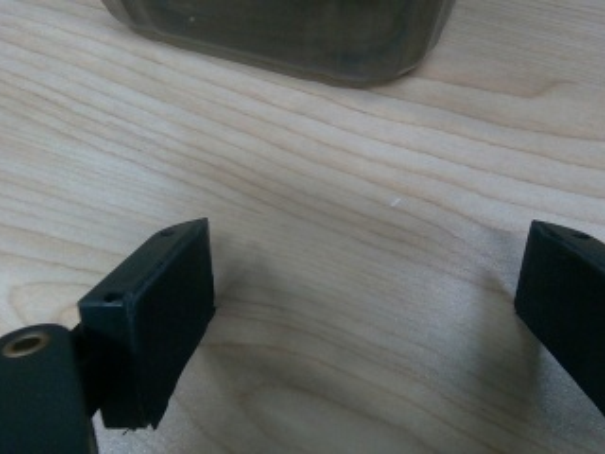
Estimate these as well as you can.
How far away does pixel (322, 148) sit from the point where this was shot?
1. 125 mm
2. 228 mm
1.
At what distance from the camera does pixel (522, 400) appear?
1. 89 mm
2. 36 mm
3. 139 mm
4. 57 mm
1.
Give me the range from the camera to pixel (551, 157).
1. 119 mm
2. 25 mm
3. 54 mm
1.
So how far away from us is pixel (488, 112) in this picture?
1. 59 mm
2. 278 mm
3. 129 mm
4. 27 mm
3.
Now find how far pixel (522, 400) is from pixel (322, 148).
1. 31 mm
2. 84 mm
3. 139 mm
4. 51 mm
2.
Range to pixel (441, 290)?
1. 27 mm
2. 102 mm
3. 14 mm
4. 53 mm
2.
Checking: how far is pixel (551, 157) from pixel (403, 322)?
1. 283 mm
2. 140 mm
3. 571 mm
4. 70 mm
4.
